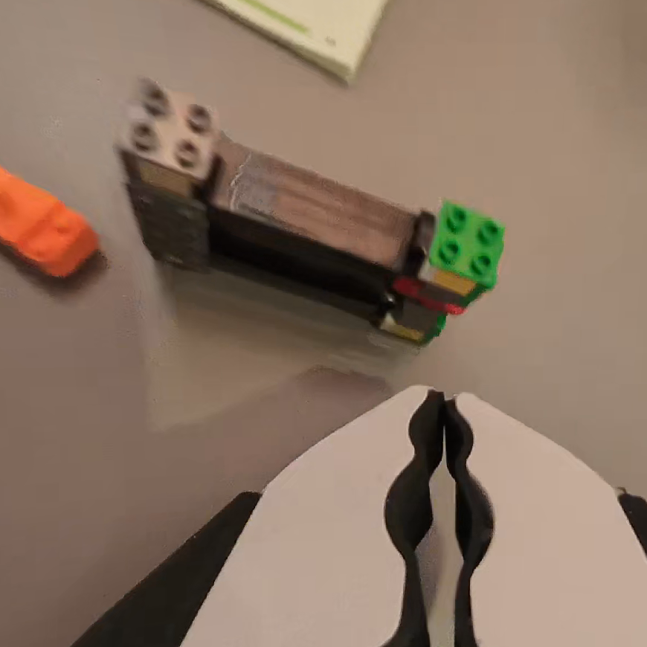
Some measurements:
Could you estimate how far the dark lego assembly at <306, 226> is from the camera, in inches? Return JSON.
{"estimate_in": 5.6}
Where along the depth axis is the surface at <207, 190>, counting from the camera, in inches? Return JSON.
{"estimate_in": 5.6}
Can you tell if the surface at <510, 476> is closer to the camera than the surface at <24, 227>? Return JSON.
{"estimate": true}
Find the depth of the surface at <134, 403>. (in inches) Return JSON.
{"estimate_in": 6.7}
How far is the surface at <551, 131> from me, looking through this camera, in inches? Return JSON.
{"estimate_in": 8.6}
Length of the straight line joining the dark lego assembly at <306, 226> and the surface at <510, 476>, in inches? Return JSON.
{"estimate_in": 2.9}
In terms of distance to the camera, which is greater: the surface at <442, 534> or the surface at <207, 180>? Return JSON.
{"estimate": "surface at <442, 534>"}
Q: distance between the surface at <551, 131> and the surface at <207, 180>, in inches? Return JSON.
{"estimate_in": 5.3}
